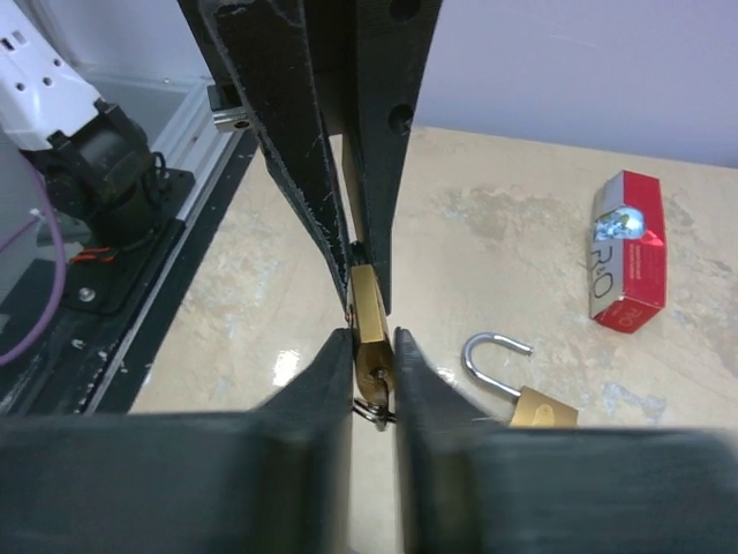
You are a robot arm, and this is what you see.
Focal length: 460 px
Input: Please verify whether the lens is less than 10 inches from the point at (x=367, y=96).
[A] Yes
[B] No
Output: [A] Yes
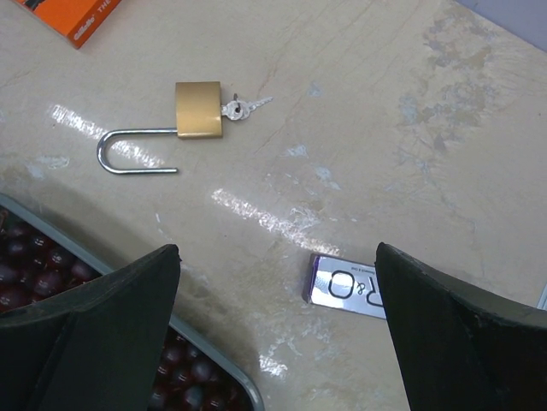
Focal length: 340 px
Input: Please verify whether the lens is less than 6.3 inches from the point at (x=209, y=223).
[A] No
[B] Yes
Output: [A] No
